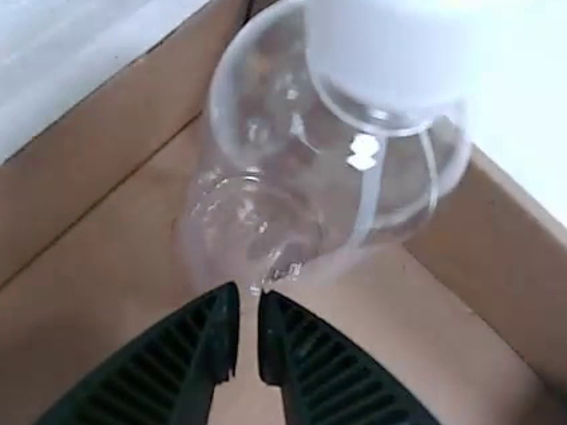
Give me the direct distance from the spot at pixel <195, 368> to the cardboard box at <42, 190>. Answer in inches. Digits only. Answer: 2.6
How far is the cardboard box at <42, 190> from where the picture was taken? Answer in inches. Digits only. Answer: 5.7
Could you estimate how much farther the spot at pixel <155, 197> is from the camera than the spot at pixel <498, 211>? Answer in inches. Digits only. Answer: 1.3
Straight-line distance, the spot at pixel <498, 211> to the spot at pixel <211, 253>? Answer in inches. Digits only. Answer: 3.1
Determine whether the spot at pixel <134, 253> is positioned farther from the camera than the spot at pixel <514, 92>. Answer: no
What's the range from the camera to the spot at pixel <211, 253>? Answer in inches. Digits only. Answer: 6.8
